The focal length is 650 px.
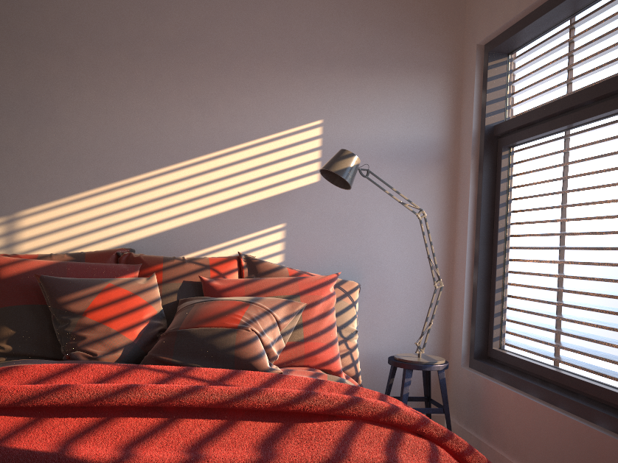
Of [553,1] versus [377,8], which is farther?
[377,8]

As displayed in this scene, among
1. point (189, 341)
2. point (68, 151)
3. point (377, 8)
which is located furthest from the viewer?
point (377, 8)

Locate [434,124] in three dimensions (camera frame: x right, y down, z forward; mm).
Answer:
(783, -666, 4111)

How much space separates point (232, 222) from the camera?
3.89m

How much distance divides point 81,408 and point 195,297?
5.02 feet

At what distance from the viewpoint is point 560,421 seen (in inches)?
112

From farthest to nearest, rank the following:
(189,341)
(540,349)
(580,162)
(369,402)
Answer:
(540,349)
(580,162)
(189,341)
(369,402)

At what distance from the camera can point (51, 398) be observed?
5.88 ft

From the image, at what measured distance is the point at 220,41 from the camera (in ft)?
12.8

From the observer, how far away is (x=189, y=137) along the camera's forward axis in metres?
3.86

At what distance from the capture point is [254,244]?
3.91m

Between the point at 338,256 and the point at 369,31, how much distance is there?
4.59ft

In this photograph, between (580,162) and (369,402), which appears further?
(580,162)

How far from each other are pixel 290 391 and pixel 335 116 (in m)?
2.39

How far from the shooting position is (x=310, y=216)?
3970mm

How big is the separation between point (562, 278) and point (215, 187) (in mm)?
1973

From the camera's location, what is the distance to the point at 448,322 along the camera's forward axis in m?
4.10

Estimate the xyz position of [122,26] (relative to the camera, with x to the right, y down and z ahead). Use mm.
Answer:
(-1085, -1198, 3808)

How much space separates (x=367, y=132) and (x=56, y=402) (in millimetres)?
2711

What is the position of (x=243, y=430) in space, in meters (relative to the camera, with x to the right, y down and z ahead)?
(-0.19, 0.58, 1.88)

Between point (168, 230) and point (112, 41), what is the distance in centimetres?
114

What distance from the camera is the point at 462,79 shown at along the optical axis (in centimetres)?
415

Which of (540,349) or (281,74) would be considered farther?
(281,74)
